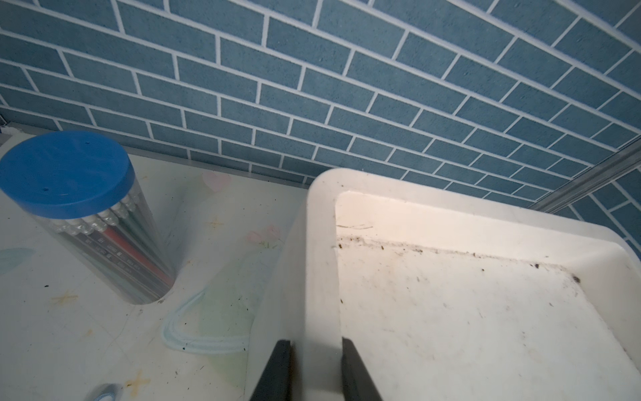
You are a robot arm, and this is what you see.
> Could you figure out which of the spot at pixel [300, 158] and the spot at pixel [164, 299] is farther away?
The spot at pixel [300, 158].
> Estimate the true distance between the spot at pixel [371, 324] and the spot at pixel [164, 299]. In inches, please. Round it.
Around 12 in.
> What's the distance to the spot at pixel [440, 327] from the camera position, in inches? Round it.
Around 5 in.
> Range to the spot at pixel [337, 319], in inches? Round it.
Around 3 in.
